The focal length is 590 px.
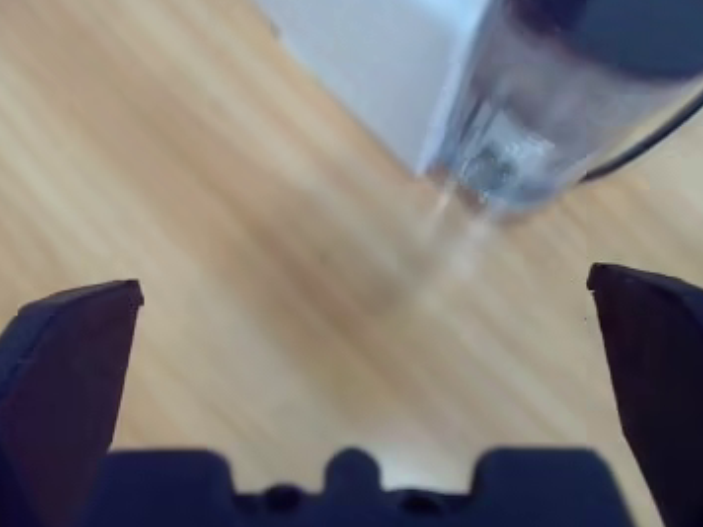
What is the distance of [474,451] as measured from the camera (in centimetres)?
32.6

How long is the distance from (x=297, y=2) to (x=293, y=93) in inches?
2.40

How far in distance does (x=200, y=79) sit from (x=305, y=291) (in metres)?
0.148

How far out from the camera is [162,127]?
367 millimetres

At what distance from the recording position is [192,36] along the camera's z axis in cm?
38.0

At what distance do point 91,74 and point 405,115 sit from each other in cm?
20.4

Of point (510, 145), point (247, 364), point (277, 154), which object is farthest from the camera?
point (277, 154)

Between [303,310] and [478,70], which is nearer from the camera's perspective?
[478,70]

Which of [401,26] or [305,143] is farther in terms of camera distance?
[305,143]

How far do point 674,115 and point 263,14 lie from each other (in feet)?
0.855

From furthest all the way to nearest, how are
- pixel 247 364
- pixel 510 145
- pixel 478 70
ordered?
pixel 247 364, pixel 510 145, pixel 478 70

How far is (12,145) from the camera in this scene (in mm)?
363

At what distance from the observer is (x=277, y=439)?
326 mm

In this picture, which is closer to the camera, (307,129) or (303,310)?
(303,310)

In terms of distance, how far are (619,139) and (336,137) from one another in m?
0.167

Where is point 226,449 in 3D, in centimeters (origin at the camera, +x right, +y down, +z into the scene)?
(-7.1, 10.5, 32.5)

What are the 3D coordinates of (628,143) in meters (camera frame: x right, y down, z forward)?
(0.170, -0.073, 0.367)

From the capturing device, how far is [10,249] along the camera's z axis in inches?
13.74

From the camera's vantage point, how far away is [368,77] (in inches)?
12.40

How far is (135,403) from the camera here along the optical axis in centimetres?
33.0

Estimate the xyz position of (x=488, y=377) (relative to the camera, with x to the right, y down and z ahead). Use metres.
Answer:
(0.080, 0.066, 0.336)

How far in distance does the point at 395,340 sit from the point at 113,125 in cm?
21.6

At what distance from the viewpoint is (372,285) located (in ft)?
1.138
